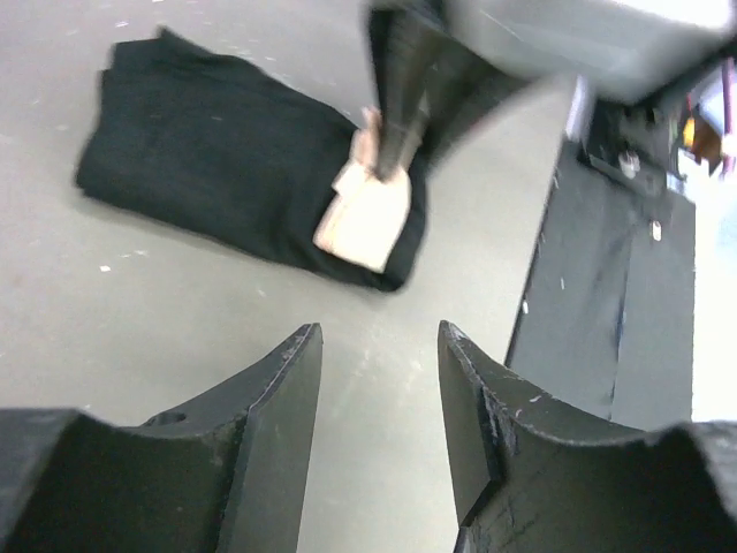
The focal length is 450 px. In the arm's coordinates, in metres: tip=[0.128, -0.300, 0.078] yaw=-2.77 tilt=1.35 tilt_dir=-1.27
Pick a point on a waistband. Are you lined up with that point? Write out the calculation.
Waistband: pixel (369, 219)
Where the gripper would land, going straight down: (338, 383)
Gap right in the picture ≈ 0.006 m
Gap up in the picture ≈ 0.072 m
Picture right, in the arm's axes = (cos(yaw), sin(yaw)) = (cos(-2.77), sin(-2.77)) = (-0.932, -0.363)
Picture up, in the arm's axes = (-sin(yaw), cos(yaw)) = (0.363, -0.932)
Move = gap right × picture right + gap up × picture up = 0.006 × (-0.932, -0.363) + 0.072 × (0.363, -0.932) = (0.021, -0.069) m
Target = tip + move = (0.128, -0.300) + (0.021, -0.069) = (0.149, -0.369) m
Length of the move = √(0.021² + (-0.069)²) = 0.072 m
Lined up (within 0.02 m)? 0.072 ≥ 0.02, so no
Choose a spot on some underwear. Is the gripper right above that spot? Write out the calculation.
Underwear: pixel (219, 149)
Where the gripper would land, going straight down: (338, 383)
Gap right in the picture ≈ -0.068 m
Gap up in the picture ≈ 0.105 m
Picture right, in the arm's axes = (cos(yaw), sin(yaw)) = (cos(-2.77), sin(-2.77)) = (-0.932, -0.363)
Picture up, in the arm's axes = (-sin(yaw), cos(yaw)) = (0.363, -0.932)
Move = gap right × picture right + gap up × picture up = -0.068 × (-0.932, -0.363) + 0.105 × (0.363, -0.932) = (0.101, -0.073) m
Target = tip + move = (0.128, -0.300) + (0.101, -0.073) = (0.229, -0.373) m
Length of the move = √(0.101² + (-0.073)²) = 0.125 m
Lined up (within 0.02 m)? 0.125 ≥ 0.02, so no
